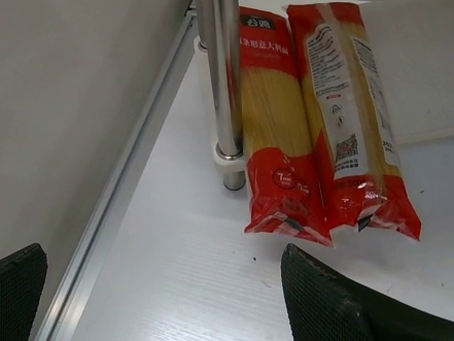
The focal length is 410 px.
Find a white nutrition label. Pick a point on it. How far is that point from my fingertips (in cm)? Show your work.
Where the fingertips would meet: at (160, 249), depth: about 14.9 cm
White nutrition label: at (328, 66), depth: about 40.0 cm
Forward = object depth - fingertip depth = 40.0 - 14.9 = 25.1 cm
Right of the fingertips: about 15.7 cm
Down from the fingertips: about -15.3 cm
Total distance = sqrt(forward^2 + right^2 + down^2) = sqrt(25.1^2 + 15.7^2 + (-15.3)^2) = 33.3 cm
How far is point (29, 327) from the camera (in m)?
0.133
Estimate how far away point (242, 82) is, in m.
0.393
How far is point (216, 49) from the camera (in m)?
0.293
